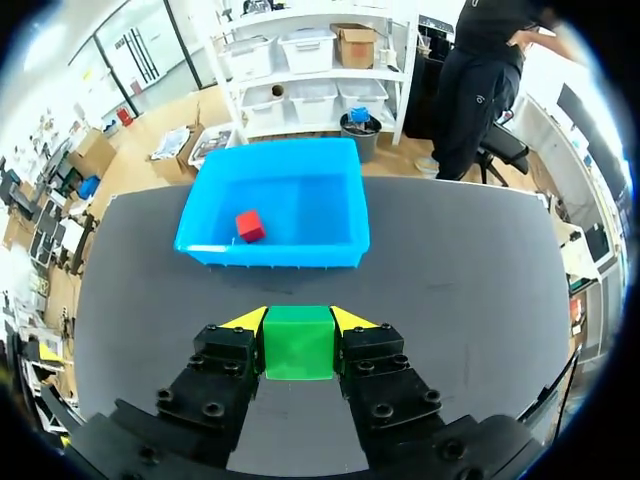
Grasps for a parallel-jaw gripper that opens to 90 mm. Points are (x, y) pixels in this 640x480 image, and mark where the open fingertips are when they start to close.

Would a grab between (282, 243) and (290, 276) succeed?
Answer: Yes

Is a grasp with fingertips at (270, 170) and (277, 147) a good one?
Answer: Yes

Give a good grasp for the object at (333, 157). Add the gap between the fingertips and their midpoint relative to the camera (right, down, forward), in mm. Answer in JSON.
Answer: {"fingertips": [[274, 236], [292, 284]], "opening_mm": 61, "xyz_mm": [-28, 28, 230]}

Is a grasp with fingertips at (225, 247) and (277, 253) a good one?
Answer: No

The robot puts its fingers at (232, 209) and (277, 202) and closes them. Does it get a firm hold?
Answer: No

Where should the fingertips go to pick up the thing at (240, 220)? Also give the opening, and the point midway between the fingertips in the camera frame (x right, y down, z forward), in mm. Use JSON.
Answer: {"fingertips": [[236, 236], [270, 222]], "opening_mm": 53, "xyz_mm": [-77, -6, 288]}

